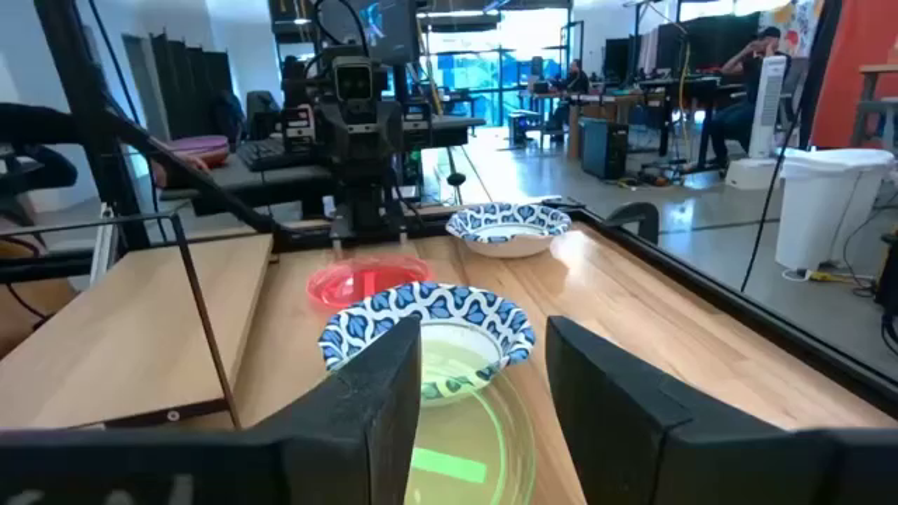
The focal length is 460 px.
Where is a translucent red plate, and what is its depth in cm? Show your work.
Pixel: (357, 278)
Edges: (308, 295), (417, 259)
Span in the image = √((417 − 308)² + (295 − 259)²) = 115 px
Real span ≈ 15.7 cm
Depth = focal length × real span / span in the image = 460 × 15.7 / 115 = 62.8 cm
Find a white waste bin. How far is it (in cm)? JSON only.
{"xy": [831, 177], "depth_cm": 221.7}
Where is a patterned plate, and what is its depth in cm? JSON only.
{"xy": [479, 338], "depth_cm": 43.5}
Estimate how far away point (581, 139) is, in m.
5.095
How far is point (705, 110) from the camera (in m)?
4.256
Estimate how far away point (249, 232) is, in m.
0.719
